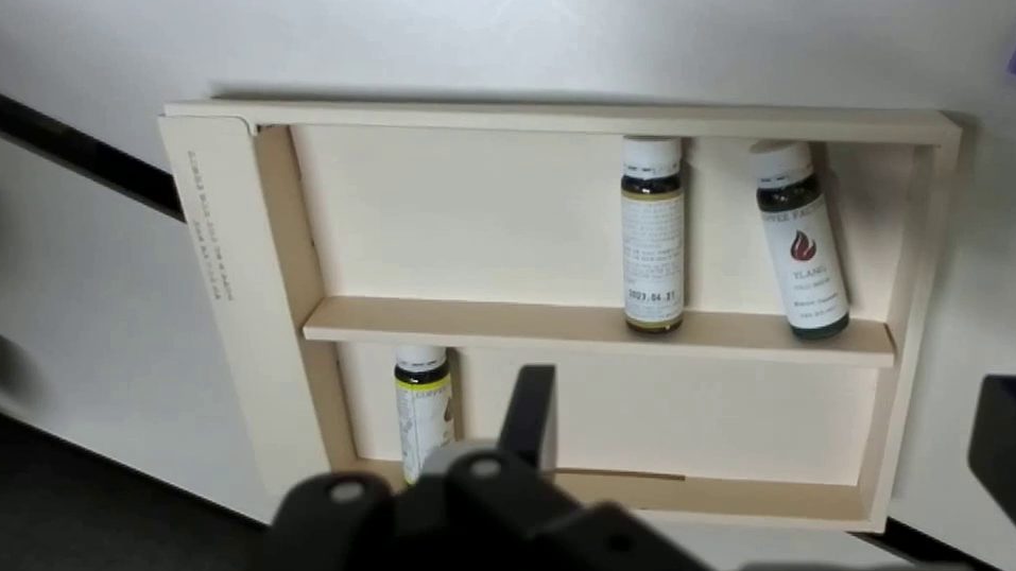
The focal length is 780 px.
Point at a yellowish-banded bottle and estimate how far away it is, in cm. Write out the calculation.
Position in the image: (653, 253)
Edges: (652, 137), (654, 332)
Size in pixels = sqrt((654 - 652)^2 + (332 - 137)^2) = 195 px
Real size ≈ 7.8 cm
Distance from the camera = focal length * real size / size in pixels = 780 * 7.8 / 195 = 31.2 cm
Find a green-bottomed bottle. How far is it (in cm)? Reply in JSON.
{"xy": [806, 253], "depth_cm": 28.8}
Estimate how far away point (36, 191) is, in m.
0.334
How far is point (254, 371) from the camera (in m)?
0.339
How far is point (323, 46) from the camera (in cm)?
29.4
